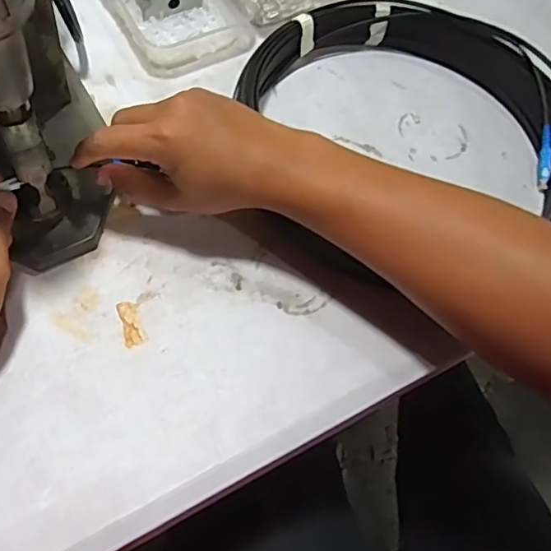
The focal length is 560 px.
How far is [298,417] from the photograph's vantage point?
382 mm

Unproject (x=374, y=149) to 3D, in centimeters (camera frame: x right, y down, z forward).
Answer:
(8.3, -11.1, 49.8)

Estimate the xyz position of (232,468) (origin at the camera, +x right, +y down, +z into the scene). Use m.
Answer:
(-0.030, 0.116, 0.360)

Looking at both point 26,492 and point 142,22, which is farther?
point 142,22

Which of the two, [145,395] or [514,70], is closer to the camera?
[145,395]

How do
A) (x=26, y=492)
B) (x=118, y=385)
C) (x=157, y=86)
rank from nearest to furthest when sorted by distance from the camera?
(x=26, y=492)
(x=118, y=385)
(x=157, y=86)

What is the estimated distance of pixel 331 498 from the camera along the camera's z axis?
1.807ft

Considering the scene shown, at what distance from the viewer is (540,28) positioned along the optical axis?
1.962 ft

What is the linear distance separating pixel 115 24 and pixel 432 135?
318 millimetres

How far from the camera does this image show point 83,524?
0.332 metres

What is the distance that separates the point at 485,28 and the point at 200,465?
1.399ft

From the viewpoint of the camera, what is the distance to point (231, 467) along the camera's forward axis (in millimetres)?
360

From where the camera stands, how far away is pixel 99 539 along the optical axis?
1.088 feet

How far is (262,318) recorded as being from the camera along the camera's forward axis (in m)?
0.411

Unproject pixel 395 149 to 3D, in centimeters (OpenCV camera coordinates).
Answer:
(10.1, -11.2, 50.2)

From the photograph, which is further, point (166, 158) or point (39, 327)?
point (39, 327)

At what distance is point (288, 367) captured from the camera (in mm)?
398

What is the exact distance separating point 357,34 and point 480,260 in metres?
0.298

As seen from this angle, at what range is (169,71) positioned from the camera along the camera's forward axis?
1.640 ft

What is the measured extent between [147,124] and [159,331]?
14.5 cm

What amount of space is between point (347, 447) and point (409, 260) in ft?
2.724

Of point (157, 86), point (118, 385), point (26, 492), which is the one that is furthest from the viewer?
point (157, 86)

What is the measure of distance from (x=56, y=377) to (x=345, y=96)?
0.352m
